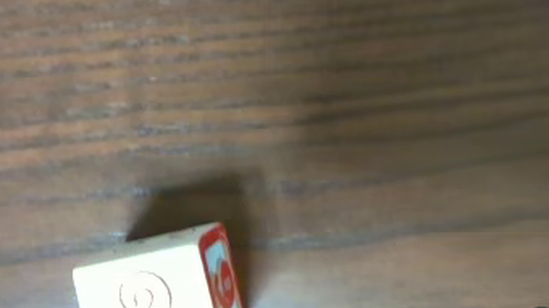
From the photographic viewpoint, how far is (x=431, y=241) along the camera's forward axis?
0.477 feet

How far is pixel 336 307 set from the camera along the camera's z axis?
0.15m

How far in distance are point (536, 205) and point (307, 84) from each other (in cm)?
7.4

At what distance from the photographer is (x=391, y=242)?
0.15 meters

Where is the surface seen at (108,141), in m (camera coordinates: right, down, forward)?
(-0.046, -0.004, 0.156)

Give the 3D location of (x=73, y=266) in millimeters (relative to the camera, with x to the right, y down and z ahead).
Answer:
(-57, 32, 157)

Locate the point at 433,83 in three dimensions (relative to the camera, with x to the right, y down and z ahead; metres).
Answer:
(0.045, -0.020, 0.145)

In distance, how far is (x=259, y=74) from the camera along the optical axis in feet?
0.49

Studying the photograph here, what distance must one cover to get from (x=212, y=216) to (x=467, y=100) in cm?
8.0

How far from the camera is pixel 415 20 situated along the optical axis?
146 mm

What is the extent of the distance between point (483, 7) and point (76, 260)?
0.14m

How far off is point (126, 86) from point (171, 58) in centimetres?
1.5

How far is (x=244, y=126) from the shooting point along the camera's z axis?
151mm

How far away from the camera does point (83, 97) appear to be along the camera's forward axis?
15.7 cm

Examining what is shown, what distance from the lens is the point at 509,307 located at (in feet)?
0.47

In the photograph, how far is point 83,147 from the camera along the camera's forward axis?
15.7 cm

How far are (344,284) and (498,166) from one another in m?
0.06

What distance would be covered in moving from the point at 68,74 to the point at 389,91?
91 mm
